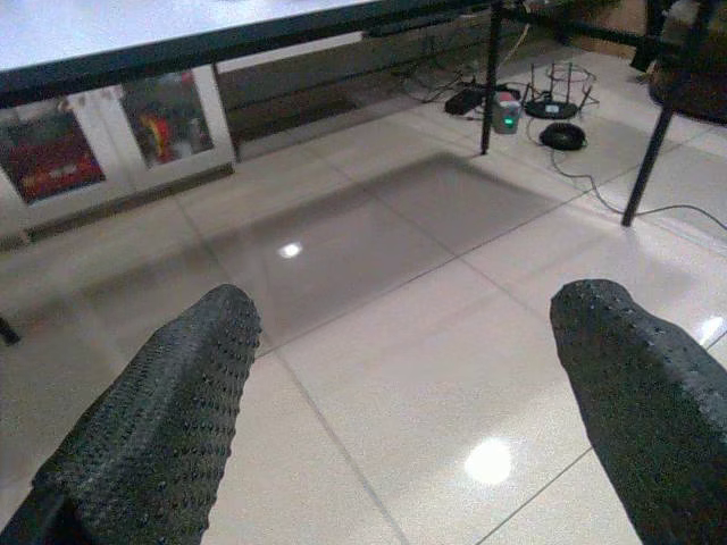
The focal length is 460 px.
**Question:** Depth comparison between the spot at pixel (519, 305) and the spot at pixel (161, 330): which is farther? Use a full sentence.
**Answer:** Comparing the spot at pixel (519, 305) with the spot at pixel (161, 330), the object at greater depth is the spot at pixel (519, 305).

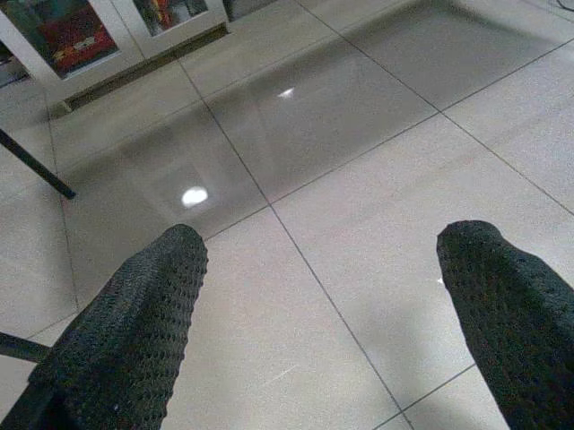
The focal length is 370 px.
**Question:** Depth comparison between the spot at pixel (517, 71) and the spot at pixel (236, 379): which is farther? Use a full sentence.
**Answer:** Comparing the spot at pixel (517, 71) with the spot at pixel (236, 379), the object at greater depth is the spot at pixel (517, 71).

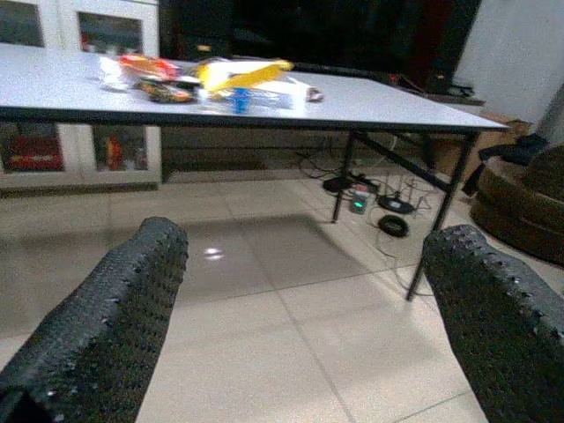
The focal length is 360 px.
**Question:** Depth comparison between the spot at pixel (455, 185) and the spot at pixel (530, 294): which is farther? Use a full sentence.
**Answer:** Comparing the spot at pixel (455, 185) with the spot at pixel (530, 294), the object at greater depth is the spot at pixel (455, 185).

